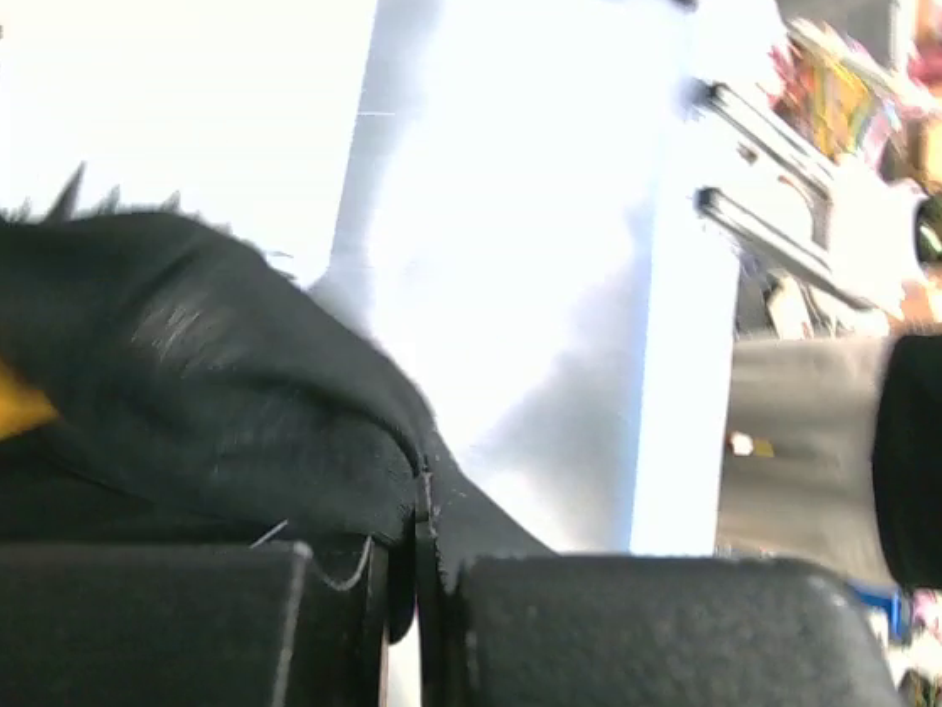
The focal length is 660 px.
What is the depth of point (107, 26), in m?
0.329
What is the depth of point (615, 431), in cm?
55.4
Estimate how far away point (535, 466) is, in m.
0.496
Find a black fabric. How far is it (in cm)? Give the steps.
Pixel: (915, 436)
Edge pixels: (914, 334), (914, 586)
Size in pixels = 586 - 334 = 252 px
Real size ≈ 33.5 cm
Distance = focal length * real size / size in pixels = 660 * 33.5 / 252 = 87.7 cm
